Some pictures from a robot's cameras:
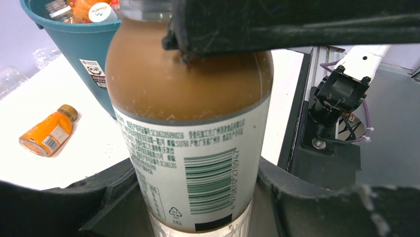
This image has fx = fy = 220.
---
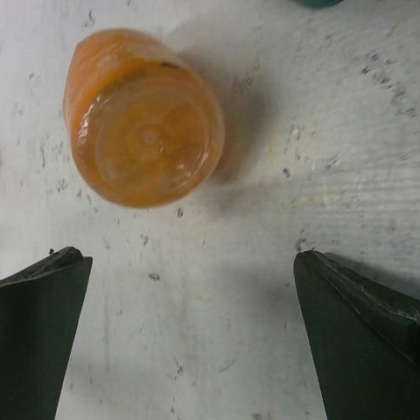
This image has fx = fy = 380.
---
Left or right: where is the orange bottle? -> Left.
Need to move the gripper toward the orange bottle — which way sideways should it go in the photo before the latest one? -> Left.
